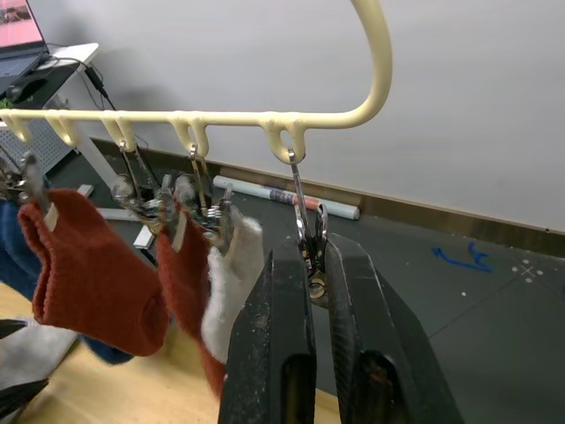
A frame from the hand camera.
Q: At what distance from the camera does the point at (x=507, y=252) appear (millimeters)?
A: 1051 mm
Q: Relative to the camera, is the point at (x=60, y=56) nearer than the point at (x=369, y=315)? Answer yes or no.
A: no
Q: Distance of the point at (x=52, y=397) from the lens (millimeters)?
A: 313 mm
